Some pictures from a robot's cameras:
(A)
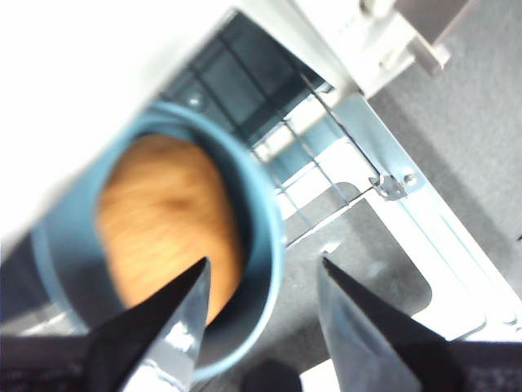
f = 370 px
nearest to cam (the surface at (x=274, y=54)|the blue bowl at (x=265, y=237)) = The blue bowl at (x=265, y=237)
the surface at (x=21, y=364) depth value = 5.3 cm
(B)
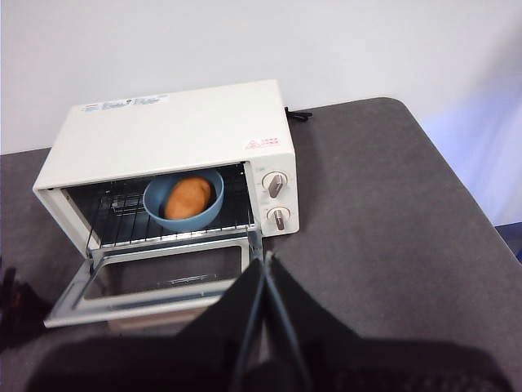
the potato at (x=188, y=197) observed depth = 56.2 cm
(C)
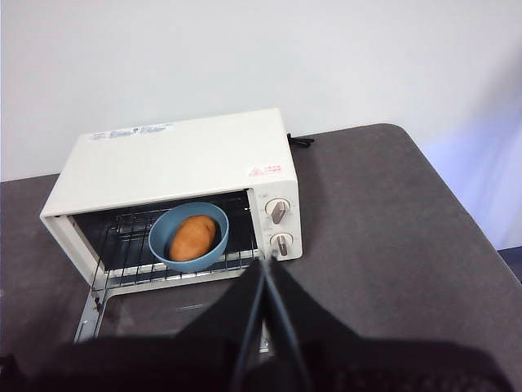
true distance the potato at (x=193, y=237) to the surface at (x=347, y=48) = 55.0 cm
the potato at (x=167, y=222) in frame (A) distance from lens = 15.2 cm
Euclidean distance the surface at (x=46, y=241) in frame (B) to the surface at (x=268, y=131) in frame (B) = 47.4 cm
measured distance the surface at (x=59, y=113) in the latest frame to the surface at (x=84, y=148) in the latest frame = 28.2 cm
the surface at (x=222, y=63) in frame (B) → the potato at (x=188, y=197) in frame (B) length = 39.6 cm
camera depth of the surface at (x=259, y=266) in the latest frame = 12.0 cm
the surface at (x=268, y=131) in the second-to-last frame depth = 54.0 cm
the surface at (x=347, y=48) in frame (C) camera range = 81.5 cm
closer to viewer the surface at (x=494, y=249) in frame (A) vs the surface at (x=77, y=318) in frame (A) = The surface at (x=77, y=318) in frame (A)
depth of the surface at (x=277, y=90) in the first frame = 23.1 cm
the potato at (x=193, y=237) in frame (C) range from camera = 54.7 cm
